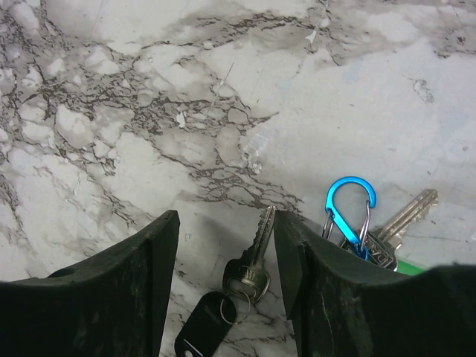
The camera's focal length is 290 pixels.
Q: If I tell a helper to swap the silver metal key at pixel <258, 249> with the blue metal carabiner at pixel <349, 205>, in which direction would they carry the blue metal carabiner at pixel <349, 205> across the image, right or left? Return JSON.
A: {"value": "left"}
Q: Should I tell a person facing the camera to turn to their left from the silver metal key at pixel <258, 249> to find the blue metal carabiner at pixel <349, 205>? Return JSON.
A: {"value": "yes"}
